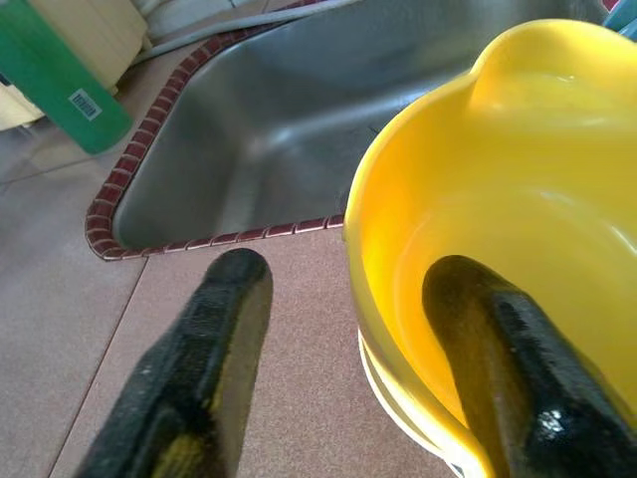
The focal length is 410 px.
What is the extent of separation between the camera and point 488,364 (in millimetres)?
72

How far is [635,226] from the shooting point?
0.420 feet

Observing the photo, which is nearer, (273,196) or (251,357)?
(251,357)

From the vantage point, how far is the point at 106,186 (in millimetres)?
365

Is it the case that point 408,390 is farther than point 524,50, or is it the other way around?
point 524,50

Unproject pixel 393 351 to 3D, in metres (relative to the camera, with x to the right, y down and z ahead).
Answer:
(0.014, 0.022, 0.076)

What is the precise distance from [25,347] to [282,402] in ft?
0.674

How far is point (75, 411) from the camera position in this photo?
21.7 cm

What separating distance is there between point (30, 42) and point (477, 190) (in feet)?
1.278

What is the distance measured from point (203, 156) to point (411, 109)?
399 mm

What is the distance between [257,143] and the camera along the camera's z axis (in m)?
0.537

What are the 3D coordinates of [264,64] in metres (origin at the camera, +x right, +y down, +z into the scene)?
(-0.068, -0.212, 0.490)

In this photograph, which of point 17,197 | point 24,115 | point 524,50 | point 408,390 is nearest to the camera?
point 408,390

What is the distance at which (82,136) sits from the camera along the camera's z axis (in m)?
0.396

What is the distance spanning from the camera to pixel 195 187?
0.445 m

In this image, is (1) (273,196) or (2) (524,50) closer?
(2) (524,50)

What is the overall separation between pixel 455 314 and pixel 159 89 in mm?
464

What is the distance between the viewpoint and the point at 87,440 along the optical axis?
0.664 ft

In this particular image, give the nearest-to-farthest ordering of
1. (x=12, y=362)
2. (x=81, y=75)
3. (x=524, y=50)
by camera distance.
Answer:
(x=524, y=50) → (x=12, y=362) → (x=81, y=75)

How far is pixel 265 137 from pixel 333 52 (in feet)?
0.464

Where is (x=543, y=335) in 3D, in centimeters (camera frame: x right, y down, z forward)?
(3.7, 1.6, 6.5)

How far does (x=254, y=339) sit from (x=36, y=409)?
0.220 metres

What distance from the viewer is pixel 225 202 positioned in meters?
0.484
